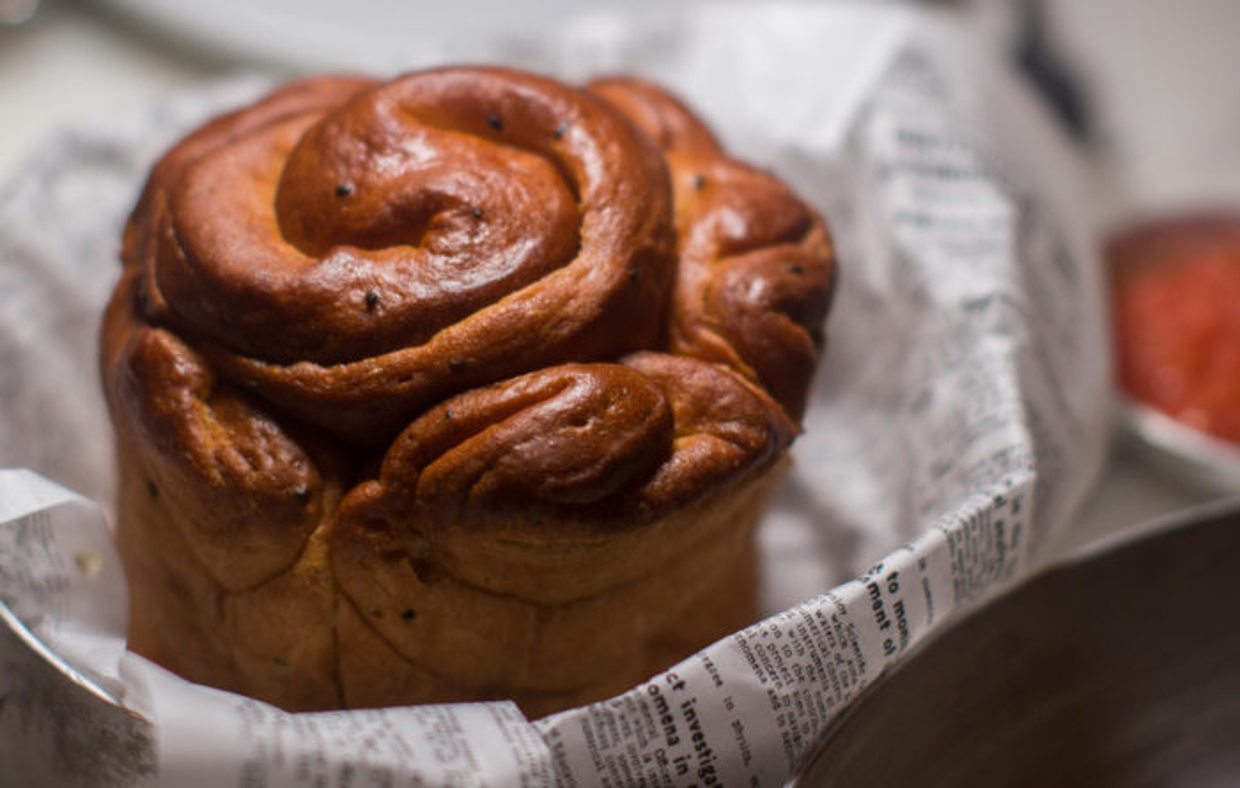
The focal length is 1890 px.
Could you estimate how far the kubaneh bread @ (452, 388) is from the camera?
Depth: 380 millimeters.
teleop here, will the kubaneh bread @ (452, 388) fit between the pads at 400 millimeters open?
yes
